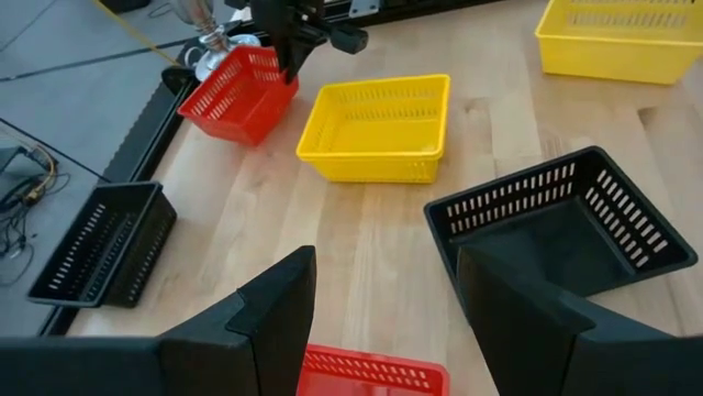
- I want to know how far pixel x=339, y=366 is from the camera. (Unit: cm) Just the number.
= 28.5
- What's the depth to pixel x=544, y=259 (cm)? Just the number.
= 30.8
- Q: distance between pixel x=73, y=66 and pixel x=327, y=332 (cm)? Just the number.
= 406.0
